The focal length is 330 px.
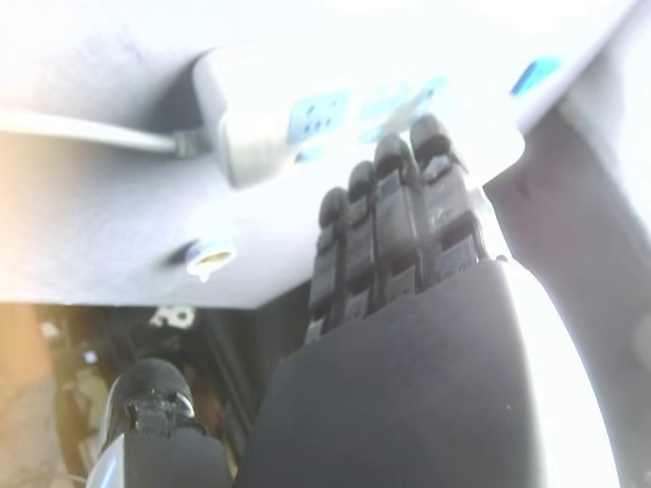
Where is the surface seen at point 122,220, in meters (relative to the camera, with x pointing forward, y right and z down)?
(0.211, -0.143, -0.025)

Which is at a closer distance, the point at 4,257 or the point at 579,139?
the point at 4,257

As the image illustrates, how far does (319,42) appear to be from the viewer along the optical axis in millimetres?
167

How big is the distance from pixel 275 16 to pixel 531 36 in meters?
0.254

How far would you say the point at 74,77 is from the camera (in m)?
0.120

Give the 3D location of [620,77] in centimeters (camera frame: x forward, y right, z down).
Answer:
(45.6, 38.0, -25.4)

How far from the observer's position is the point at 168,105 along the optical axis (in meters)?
0.153

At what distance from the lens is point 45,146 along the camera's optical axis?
0.138 metres

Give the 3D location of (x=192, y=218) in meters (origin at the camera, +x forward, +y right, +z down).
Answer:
(0.256, -0.119, -0.032)

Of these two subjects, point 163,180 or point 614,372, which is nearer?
point 163,180

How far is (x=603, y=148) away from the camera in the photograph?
0.560 metres

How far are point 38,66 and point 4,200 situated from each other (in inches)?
3.04

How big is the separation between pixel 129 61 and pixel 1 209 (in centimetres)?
9.9

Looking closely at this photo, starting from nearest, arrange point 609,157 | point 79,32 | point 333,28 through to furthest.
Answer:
1. point 79,32
2. point 333,28
3. point 609,157

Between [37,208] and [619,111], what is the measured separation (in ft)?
2.236

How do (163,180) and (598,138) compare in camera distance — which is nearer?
(163,180)

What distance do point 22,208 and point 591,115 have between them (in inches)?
27.83

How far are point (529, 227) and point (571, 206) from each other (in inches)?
3.33

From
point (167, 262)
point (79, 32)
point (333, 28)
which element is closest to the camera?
point (79, 32)

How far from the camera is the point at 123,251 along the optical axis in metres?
0.245

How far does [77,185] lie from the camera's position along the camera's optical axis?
167 millimetres

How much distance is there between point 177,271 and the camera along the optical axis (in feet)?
1.090

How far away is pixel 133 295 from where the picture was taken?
32.5 centimetres
